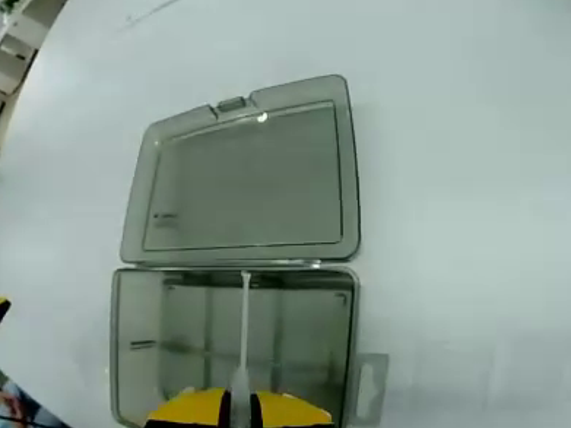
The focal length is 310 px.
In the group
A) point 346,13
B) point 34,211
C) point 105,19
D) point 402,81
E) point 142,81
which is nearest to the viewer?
point 402,81

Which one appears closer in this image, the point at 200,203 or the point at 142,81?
the point at 200,203

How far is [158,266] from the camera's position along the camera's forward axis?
0.592 ft

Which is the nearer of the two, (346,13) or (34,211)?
(346,13)

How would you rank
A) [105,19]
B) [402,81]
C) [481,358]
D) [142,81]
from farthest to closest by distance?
[105,19] > [142,81] > [402,81] > [481,358]

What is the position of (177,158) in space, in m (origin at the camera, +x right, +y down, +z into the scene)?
(-0.079, -0.043, 0.218)

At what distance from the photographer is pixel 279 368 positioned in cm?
17.6

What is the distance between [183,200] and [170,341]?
10.7 centimetres

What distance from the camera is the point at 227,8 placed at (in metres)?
0.286

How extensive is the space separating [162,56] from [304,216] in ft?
0.886

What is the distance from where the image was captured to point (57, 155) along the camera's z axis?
349mm

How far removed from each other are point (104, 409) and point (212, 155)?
0.260 metres

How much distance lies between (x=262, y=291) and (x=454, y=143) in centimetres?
15.8

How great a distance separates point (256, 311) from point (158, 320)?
8.4cm

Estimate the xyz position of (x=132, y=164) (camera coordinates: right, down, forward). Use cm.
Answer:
(-14.7, -5.2, 27.2)

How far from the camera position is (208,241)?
18.6 centimetres

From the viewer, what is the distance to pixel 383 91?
199mm

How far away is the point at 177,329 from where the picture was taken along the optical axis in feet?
0.684

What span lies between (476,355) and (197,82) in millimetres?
305

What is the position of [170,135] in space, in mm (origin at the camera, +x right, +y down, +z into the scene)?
(-87, -64, 224)

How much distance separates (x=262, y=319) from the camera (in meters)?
0.189

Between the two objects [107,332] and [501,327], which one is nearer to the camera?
[501,327]

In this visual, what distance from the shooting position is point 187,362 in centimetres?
19.9
